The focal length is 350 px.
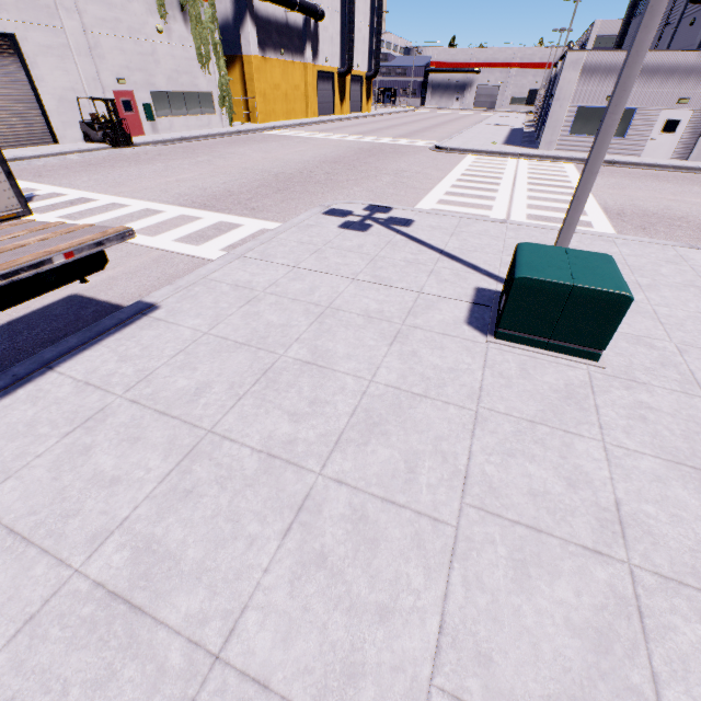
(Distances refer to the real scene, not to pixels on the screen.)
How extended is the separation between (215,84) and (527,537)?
1382 inches

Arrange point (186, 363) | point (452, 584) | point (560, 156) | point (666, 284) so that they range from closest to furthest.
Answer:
point (452, 584) → point (186, 363) → point (666, 284) → point (560, 156)

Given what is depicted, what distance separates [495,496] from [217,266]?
6.08 metres

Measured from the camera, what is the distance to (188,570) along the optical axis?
8.39 feet

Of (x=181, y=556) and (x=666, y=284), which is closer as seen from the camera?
(x=181, y=556)

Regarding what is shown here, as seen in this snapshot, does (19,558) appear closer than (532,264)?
Yes

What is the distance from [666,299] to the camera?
6.19 meters

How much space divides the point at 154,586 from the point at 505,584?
2.49m

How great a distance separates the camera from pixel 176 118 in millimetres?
24953

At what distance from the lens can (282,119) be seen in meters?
36.4

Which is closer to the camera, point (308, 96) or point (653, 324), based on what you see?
point (653, 324)

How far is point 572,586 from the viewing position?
2.52m

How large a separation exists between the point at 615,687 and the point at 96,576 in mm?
3444

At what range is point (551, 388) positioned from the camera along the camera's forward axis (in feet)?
13.9

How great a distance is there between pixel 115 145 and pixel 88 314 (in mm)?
18802

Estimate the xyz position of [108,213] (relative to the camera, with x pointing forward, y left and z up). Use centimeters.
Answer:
(1026, 707, 402)

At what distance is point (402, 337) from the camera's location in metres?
5.04

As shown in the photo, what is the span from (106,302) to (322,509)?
18.3ft

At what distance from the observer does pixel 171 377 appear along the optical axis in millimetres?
4227

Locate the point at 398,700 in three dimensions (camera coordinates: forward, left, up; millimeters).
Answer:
(2039, -277, -2036)

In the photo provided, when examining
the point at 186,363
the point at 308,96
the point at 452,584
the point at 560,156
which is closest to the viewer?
the point at 452,584

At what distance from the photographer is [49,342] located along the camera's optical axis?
5.17 meters

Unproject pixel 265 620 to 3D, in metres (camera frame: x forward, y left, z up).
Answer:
(2.33, 0.56, -1.79)
